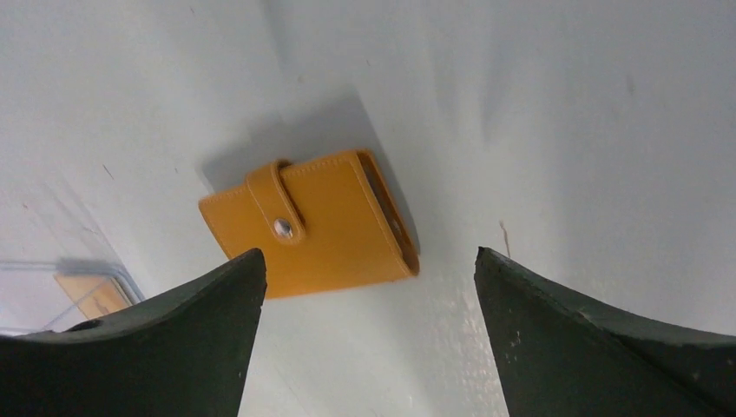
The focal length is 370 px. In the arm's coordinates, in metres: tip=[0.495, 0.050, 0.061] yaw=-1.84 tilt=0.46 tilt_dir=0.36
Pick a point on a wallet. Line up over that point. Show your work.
Wallet: at (310, 210)
Where the gripper would land: (387, 218)
Error right in the picture: about -0.038 m
Error up in the picture: about -0.001 m
Picture right, in the arm's axes = (cos(yaw), sin(yaw)) = (cos(-1.84), sin(-1.84)) = (-0.266, -0.964)
Picture up, in the arm's axes = (-sin(yaw), cos(yaw)) = (0.964, -0.266)
Move = error right * picture right + error up * picture up = -0.038 * (-0.266, -0.964) + (-0.001) * (0.964, -0.266) = (0.009, 0.037) m
New position = tip + move = (0.495, 0.050) + (0.009, 0.037) = (0.504, 0.087) m
Length of the move = sqrt(0.009^2 + 0.037^2) = 0.038 m
Lined up to begin with (within 0.02 m)? 0.038 >= 0.02, so no
